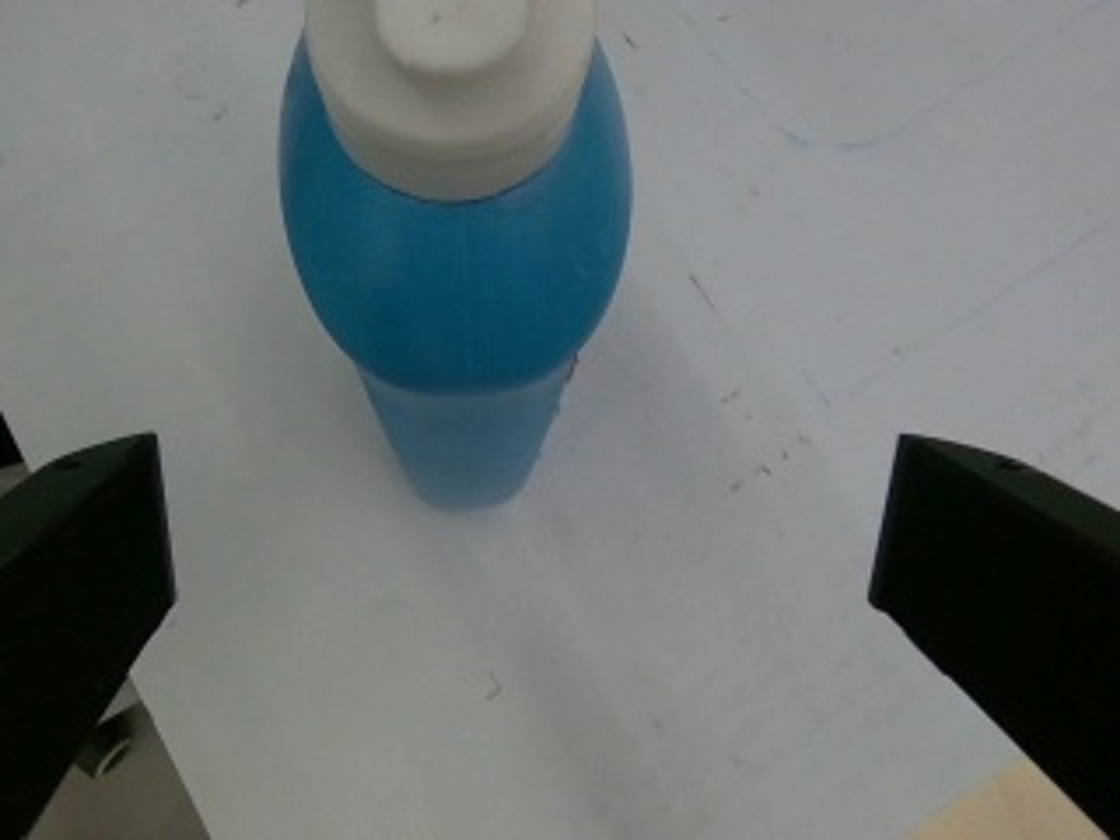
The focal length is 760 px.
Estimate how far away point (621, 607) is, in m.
0.25
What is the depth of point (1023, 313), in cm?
27.1
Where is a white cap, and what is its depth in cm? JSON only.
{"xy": [449, 75], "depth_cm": 7.4}
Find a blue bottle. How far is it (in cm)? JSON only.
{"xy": [453, 131], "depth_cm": 7.9}
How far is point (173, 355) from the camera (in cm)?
27.4
